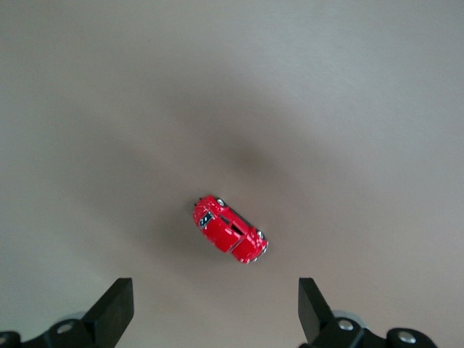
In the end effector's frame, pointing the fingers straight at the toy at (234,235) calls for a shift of 1.0 cm right and 2.5 cm down.
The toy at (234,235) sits 17.9 cm from the gripper's fingertips.
